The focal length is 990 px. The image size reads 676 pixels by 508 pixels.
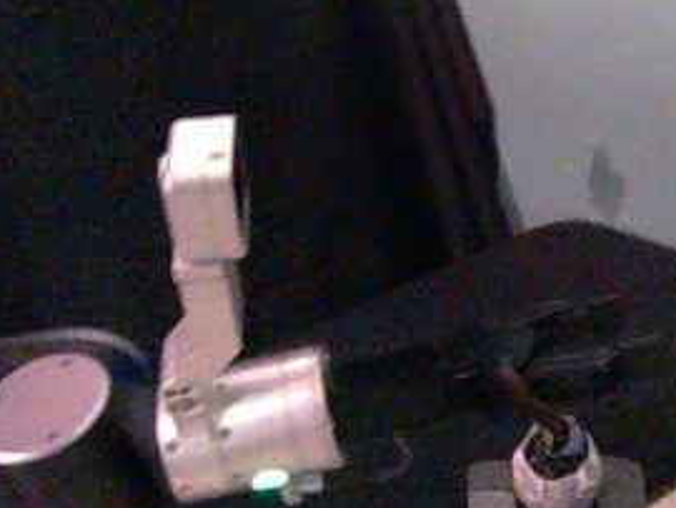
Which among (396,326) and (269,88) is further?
(269,88)

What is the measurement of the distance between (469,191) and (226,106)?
28.2 cm

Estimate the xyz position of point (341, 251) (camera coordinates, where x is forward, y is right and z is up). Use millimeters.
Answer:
(1069, 6, 3)

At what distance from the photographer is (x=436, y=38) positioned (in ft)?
3.42

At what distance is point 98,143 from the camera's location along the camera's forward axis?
94.4 centimetres

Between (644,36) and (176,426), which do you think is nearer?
(176,426)

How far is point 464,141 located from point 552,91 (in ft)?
0.56

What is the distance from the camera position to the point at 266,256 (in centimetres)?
103.2

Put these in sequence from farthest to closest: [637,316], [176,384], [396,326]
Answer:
[396,326]
[637,316]
[176,384]

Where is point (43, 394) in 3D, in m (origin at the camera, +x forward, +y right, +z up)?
(0.463, -0.126, -0.060)

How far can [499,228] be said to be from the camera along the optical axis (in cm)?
111.6

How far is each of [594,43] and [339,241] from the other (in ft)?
1.20

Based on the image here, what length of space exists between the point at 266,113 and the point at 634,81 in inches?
15.18

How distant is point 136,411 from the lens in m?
0.46

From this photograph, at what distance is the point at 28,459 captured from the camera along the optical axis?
1.440 ft

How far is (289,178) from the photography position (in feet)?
3.38

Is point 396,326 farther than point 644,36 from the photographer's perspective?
Yes

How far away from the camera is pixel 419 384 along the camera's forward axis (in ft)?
1.47

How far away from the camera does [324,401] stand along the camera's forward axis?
44.5 cm

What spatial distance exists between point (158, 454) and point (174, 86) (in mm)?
573

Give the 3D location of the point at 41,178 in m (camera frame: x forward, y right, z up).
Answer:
(0.927, -0.259, 0.069)

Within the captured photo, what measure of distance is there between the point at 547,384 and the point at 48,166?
0.63m

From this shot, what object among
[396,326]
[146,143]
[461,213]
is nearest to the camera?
[396,326]
